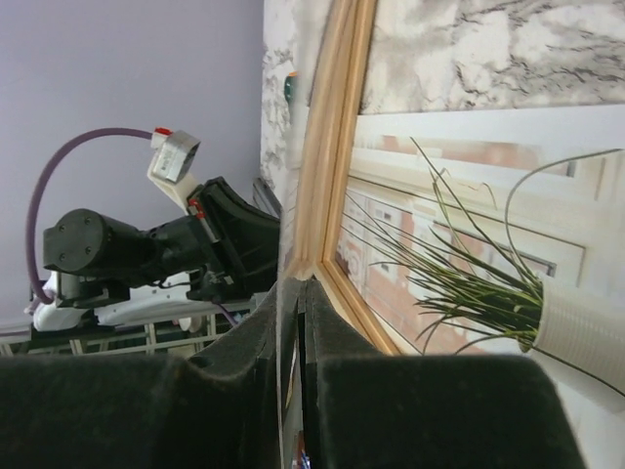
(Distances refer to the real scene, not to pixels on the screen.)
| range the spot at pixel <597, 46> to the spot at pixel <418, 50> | 12.7cm |
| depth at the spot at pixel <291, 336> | 9.1cm |
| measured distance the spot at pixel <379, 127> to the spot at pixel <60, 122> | 61.1cm |
